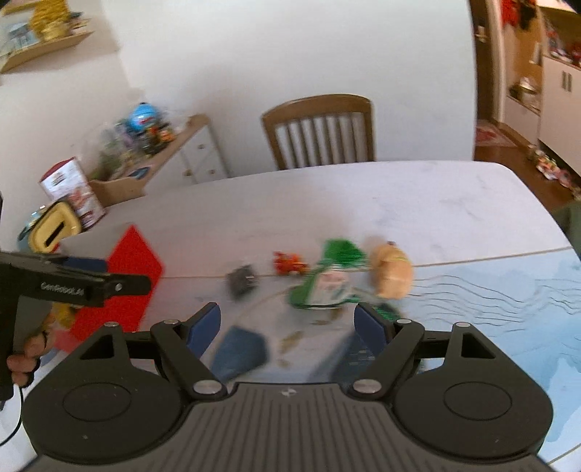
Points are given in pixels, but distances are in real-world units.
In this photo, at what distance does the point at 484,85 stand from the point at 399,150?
2140 millimetres

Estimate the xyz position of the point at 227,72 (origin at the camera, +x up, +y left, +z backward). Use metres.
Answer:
(0.742, 0.261, -1.007)

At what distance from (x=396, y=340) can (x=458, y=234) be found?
352 millimetres

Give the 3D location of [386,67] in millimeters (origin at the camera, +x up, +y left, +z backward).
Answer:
(722, -410, -902)

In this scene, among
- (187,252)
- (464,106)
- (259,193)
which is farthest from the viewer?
(464,106)

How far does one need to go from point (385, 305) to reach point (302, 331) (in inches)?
4.08

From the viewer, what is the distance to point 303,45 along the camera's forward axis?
35.26 inches

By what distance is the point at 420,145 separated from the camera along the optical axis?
1.115m

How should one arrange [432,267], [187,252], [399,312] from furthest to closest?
[187,252] → [432,267] → [399,312]

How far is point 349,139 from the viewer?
1058 mm

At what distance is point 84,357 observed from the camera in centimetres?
6.1

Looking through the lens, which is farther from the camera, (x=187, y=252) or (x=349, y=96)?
(x=349, y=96)

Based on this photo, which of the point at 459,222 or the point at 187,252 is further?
the point at 187,252

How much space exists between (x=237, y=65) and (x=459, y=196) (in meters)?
1.029

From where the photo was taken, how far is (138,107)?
40.61 inches

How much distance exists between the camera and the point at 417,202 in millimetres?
422

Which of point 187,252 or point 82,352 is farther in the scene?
point 187,252

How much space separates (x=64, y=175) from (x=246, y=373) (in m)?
0.763

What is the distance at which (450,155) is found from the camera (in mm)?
1112

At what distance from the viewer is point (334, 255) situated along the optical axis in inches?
14.97

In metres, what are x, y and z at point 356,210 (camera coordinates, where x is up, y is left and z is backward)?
(0.052, -0.115, -0.443)

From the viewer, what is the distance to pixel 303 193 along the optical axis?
517 millimetres

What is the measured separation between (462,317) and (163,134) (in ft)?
3.799
